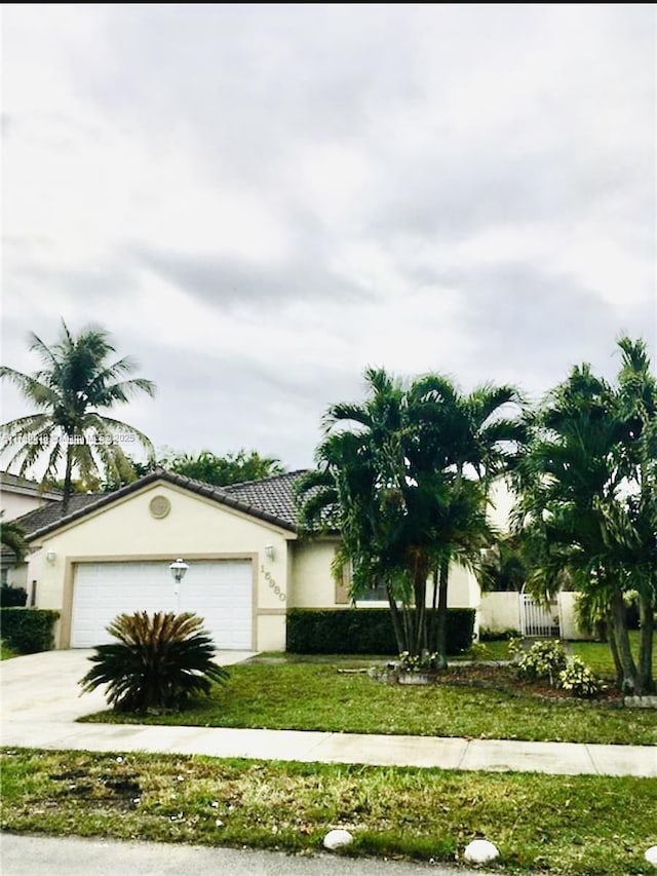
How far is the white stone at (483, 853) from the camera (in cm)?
428.9
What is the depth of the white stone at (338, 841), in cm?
456.2
